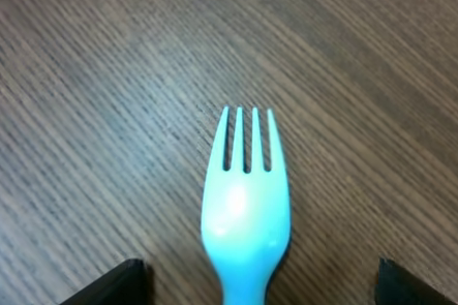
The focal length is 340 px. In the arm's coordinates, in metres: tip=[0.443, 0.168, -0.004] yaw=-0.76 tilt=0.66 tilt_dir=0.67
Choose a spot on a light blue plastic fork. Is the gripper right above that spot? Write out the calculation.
Light blue plastic fork: pixel (245, 210)
Spot straight below the gripper: (259, 275)
Error right in the image ~ -0.004 m
Error up in the image ~ 0.018 m
Image right, in the arm's axes = (cos(yaw), sin(yaw)) = (cos(-0.76), sin(-0.76)) = (0.725, -0.689)
Image up, in the arm's axes = (-sin(yaw), cos(yaw)) = (0.689, 0.725)
Move = error right * image right + error up * image up = -0.004 * (0.725, -0.689) + 0.018 * (0.689, 0.725) = (0.010, 0.016) m
Goal = tip + move = (0.443, 0.168) + (0.010, 0.016) = (0.453, 0.184) m
Distance to move = sqrt(0.010**2 + 0.016**2) = 0.019 m
Lined up (within 0.02 m)? 0.019 < 0.02, so yes
